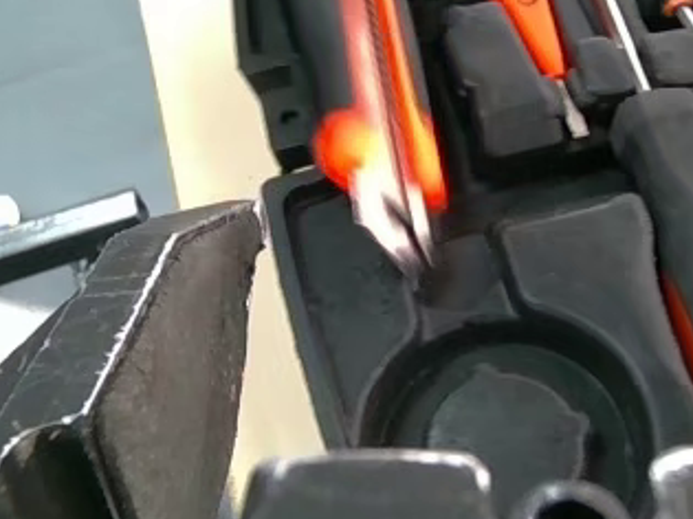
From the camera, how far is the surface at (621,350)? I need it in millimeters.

Around 178 mm.

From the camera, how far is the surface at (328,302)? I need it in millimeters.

Around 194 mm.

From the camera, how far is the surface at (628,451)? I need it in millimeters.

Around 173 mm.

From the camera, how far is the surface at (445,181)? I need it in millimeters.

Around 224 mm.

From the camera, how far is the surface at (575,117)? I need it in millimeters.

Around 215 mm.

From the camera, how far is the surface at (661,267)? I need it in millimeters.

Around 190 mm.

